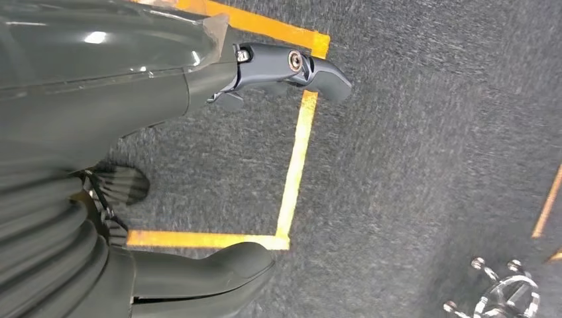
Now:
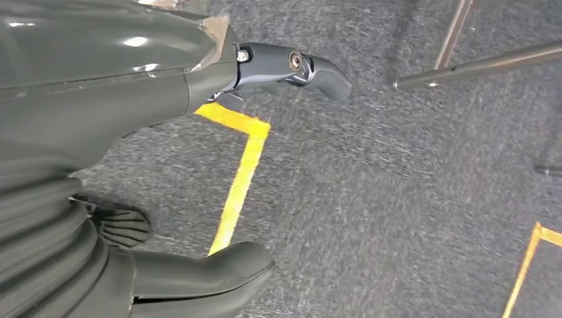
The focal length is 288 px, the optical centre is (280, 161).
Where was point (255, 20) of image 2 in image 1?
out of view
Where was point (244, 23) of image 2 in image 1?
out of view
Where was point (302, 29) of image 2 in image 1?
out of view
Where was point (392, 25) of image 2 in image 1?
out of view
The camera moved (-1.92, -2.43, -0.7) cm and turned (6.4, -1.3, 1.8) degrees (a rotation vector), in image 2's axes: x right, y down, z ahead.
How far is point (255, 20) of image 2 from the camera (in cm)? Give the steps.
Match in image 1: out of view, so can't triangulate
Depth ≈ 62.9 cm
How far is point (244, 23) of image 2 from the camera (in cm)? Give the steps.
Match in image 1: out of view, so can't triangulate
Depth ≈ 62.6 cm
